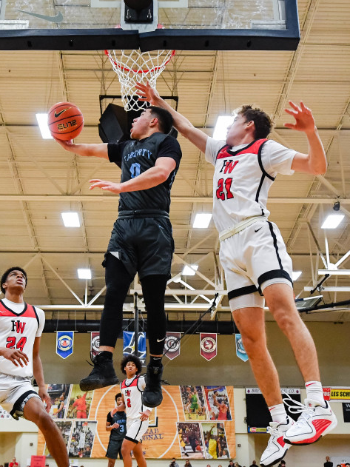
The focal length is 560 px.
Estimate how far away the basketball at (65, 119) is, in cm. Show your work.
Opposite edges: (65, 102), (65, 140)
Real span ≈ 30.2 cm
Span in the image = 140 - 102 = 38 px
Distance from the camera = focal length × real span / span in the image = 560 × 30.2 / 38 = 445.1 cm
